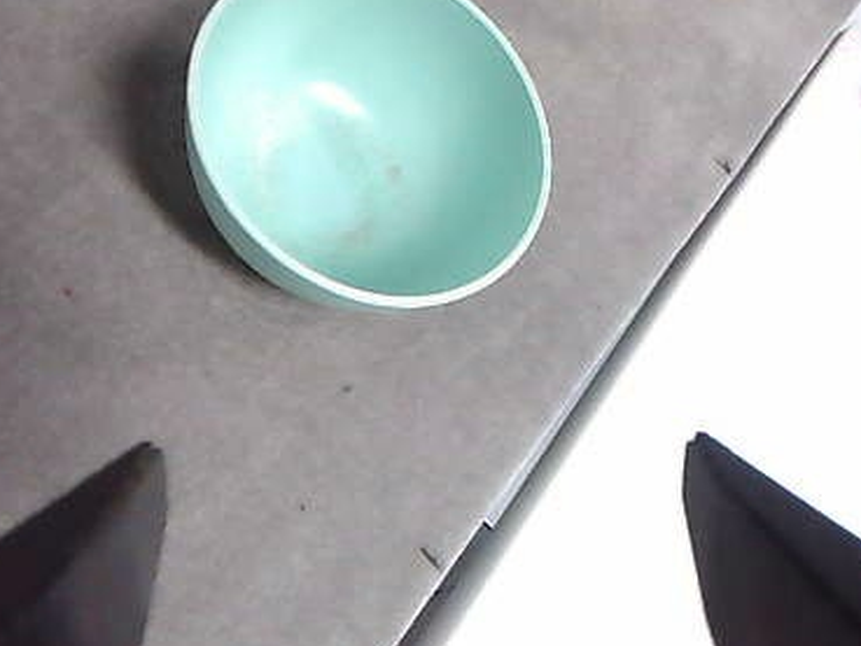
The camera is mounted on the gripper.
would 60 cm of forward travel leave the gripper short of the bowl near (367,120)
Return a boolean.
false
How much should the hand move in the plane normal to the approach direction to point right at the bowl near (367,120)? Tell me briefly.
You'd move 2.3 cm left and 2.9 cm down.
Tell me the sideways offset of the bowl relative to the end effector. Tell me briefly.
2.3 cm left.
